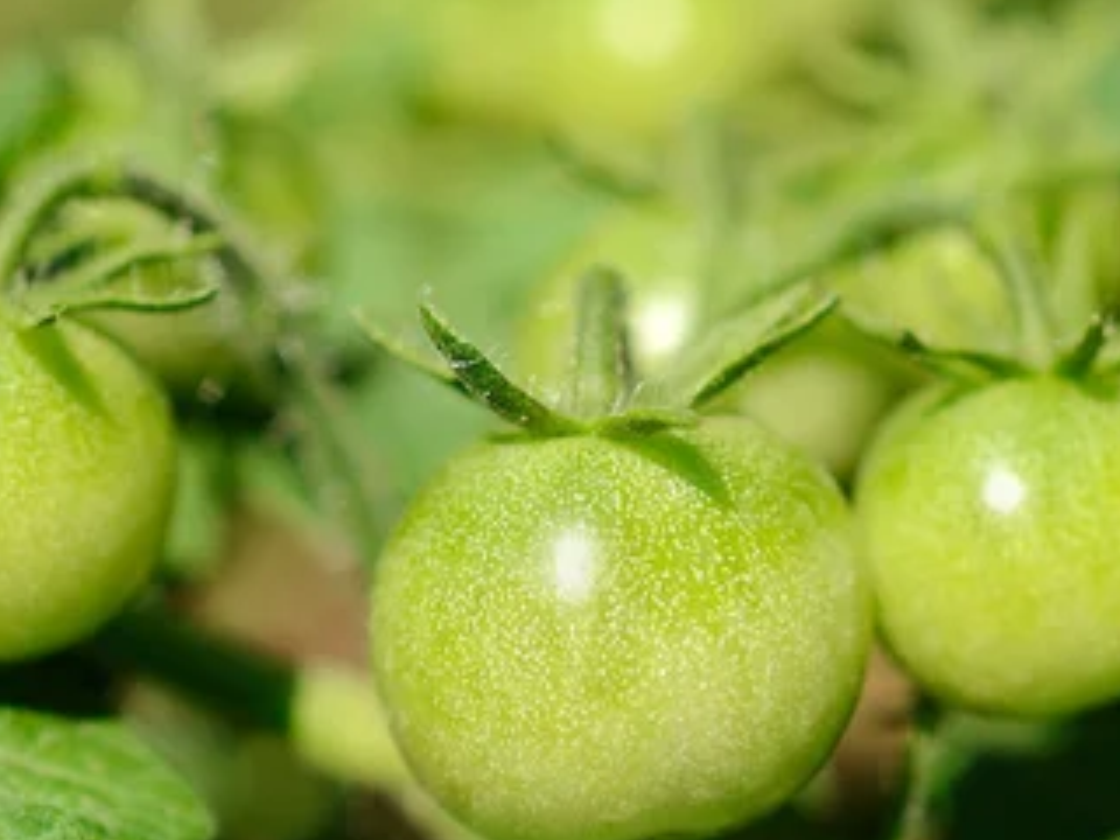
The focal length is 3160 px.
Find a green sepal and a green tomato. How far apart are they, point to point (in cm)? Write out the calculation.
Green sepal: at (113, 302), depth ≈ 20.6 cm
Green tomato: at (621, 635), depth ≈ 19.7 cm
Offset across the image ≈ 3.9 cm
Depth offset = 20.6 - 19.7 = 0.9 cm
Distance = √(offset across the image² + depth offset²) = √(3.9² + 0.9²) = 4.0 cm
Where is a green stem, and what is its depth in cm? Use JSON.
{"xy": [292, 365], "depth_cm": 23.7}
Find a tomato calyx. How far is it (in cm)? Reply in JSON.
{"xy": [1, 253], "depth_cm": 21.0}
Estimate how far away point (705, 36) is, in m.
0.339
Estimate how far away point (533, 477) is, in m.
0.202
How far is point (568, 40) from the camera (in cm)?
34.2
